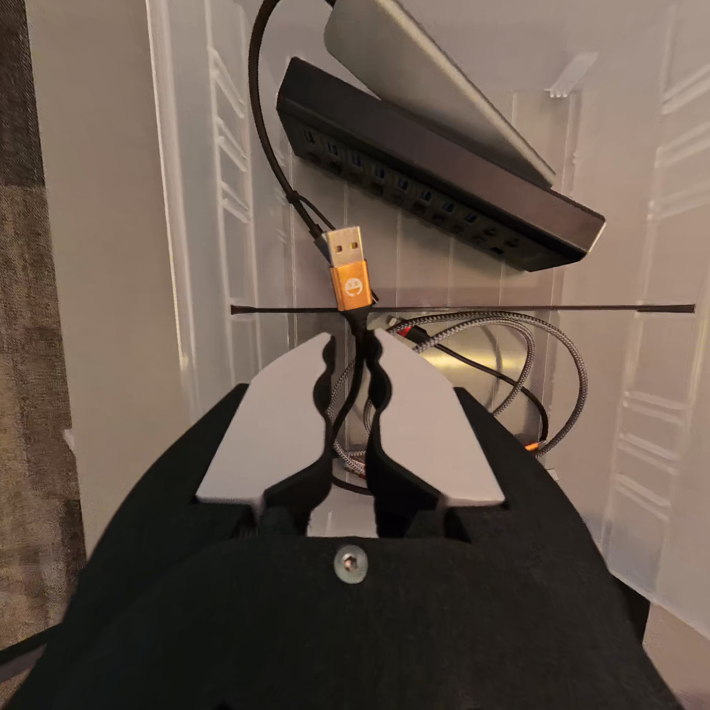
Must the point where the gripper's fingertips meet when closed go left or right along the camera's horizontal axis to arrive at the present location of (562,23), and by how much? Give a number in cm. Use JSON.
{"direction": "right", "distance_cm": 12.4}

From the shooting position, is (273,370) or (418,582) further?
(273,370)

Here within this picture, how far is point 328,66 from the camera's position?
18.1cm

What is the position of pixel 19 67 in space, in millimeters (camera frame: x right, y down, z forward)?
(-944, -809, 837)

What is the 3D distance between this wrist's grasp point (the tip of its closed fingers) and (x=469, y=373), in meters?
0.104

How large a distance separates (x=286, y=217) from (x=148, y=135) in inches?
3.88

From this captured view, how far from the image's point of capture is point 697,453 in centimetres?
12.8

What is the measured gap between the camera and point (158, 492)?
63 millimetres

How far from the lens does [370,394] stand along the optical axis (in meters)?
0.117

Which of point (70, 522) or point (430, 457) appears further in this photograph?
point (70, 522)

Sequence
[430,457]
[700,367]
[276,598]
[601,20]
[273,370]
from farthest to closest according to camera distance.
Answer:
[601,20], [700,367], [273,370], [430,457], [276,598]

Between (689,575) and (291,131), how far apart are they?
28.1 cm

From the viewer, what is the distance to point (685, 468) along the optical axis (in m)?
0.133

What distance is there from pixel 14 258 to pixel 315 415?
4.456 ft

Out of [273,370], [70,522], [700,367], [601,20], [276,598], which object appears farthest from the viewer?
[70,522]

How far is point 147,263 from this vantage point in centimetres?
19.8

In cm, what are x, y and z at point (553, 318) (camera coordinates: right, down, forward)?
(13.4, -2.5, 20.1)

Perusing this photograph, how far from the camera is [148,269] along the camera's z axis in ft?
0.653

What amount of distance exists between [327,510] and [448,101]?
0.254m

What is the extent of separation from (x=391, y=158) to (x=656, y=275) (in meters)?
0.138

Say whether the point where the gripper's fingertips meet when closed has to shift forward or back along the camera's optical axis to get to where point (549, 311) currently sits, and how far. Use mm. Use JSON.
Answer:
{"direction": "forward", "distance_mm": 57}

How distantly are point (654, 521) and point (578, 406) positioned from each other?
0.203ft

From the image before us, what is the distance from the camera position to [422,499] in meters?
0.066

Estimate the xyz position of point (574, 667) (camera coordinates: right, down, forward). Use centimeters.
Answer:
(2.9, 4.2, 4.0)

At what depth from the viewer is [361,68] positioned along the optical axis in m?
0.136

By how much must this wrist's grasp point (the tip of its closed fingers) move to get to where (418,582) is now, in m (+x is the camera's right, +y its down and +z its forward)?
(0.011, 0.044, -0.097)

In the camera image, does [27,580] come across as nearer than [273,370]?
No
